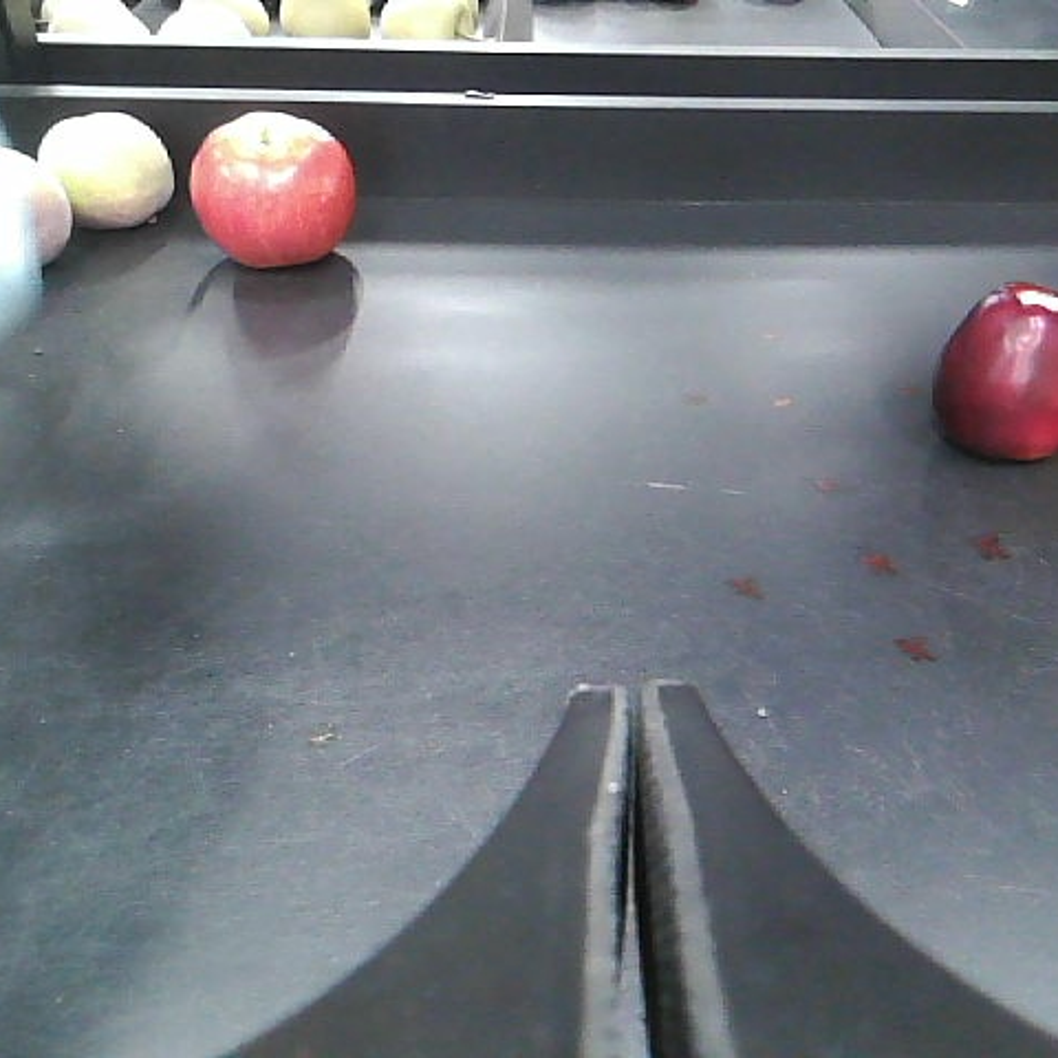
Prompt: Does the red apple at (272, 177) fit in 6 centimetres of space side to side?
Response: No

Prompt: What's the distance to the red apple at (272, 177) from the camera position in centimeters? A rough figure will do. Spell it out.
Response: Sixty-seven centimetres

